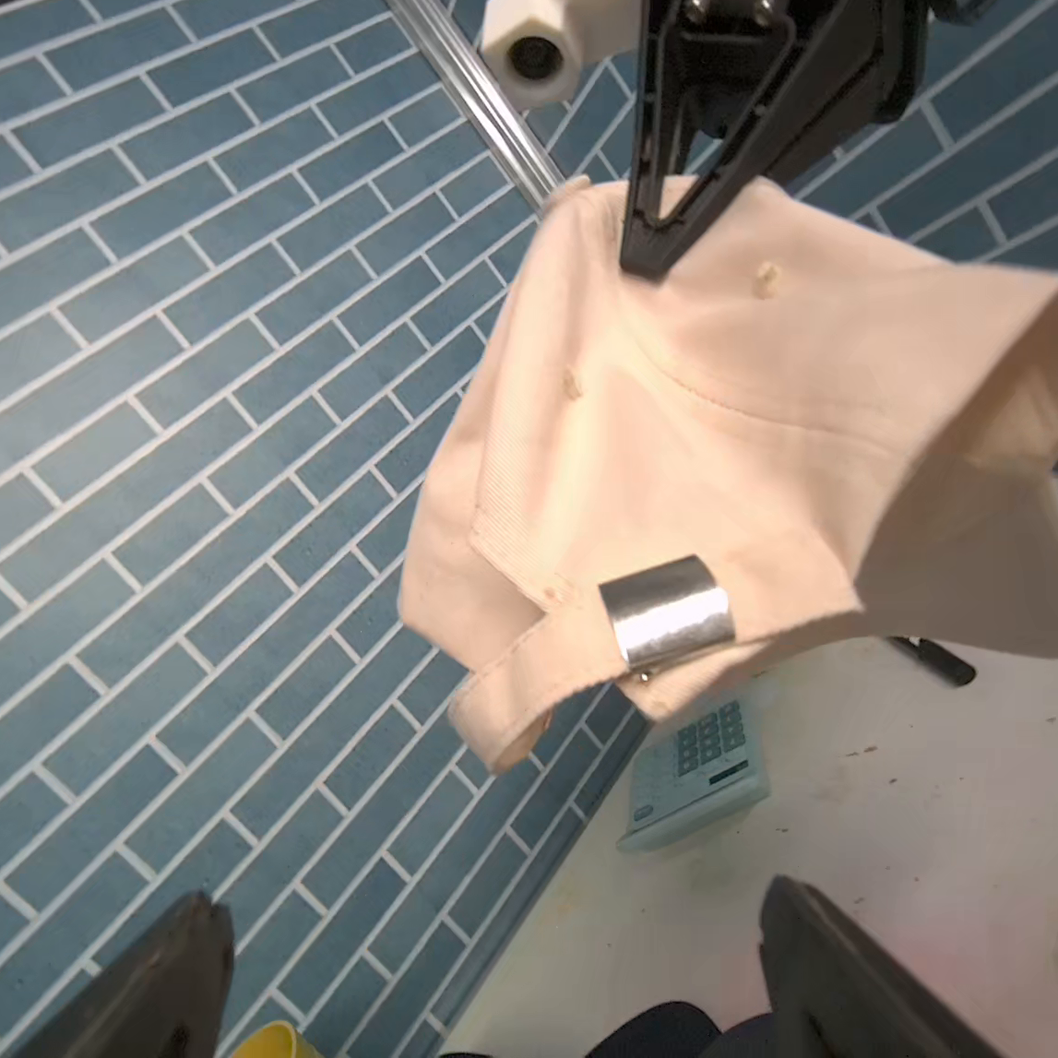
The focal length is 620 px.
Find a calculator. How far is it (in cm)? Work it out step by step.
Pixel: (701, 771)
Opposite edges: (631, 804), (758, 743)
Size in pixels = √((758 - 631)² + (804 - 743)²) = 141 px
Physical size ≈ 11.8 cm
Depth = focal length × physical size / size in pixels = 620 × 11.8 / 141 = 51.9 cm
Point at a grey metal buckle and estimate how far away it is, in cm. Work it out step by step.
Pixel: (689, 594)
Opposite edges: (654, 567), (686, 658)
Size in pixels = √((686 - 654)² + (658 - 567)²) = 96 px
Physical size ≈ 2.1 cm
Depth = focal length × physical size / size in pixels = 620 × 2.1 / 96 = 13.6 cm
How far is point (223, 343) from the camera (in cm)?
56.1
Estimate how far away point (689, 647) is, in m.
0.14
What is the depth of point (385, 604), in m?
0.58
